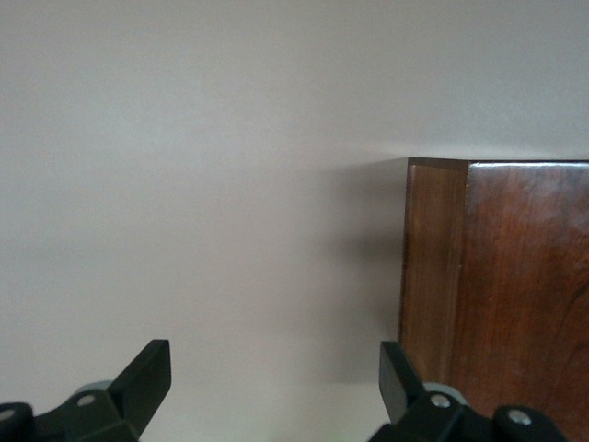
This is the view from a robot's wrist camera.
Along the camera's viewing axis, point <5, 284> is 62.0 cm out.
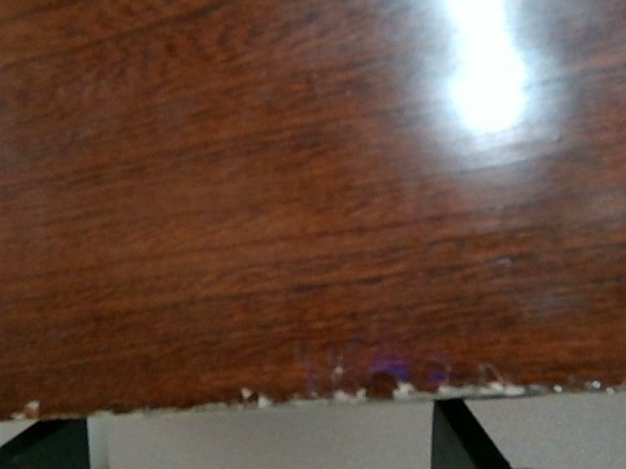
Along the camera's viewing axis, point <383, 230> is 10.6 cm out.
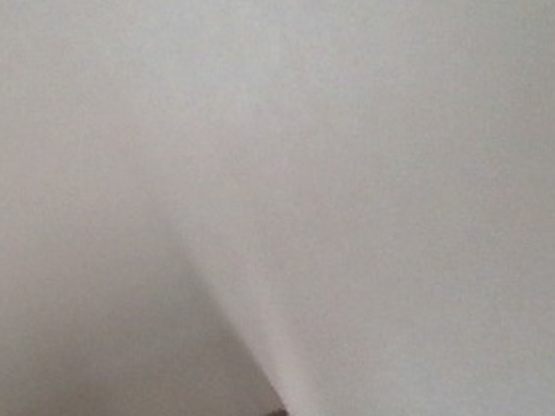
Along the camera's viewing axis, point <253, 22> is 54.9 cm out.
